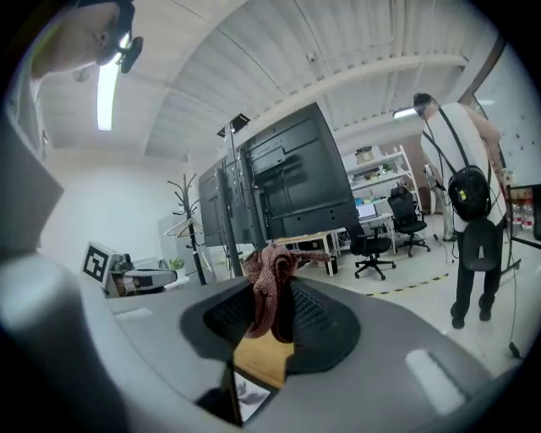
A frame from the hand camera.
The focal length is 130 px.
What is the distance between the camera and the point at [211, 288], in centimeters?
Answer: 7.4
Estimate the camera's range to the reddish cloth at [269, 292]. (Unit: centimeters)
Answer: 9.2
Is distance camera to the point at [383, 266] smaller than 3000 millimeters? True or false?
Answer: true
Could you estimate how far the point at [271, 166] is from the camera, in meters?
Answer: 0.597
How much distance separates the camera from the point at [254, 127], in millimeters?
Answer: 2011
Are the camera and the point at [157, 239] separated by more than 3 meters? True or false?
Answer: false
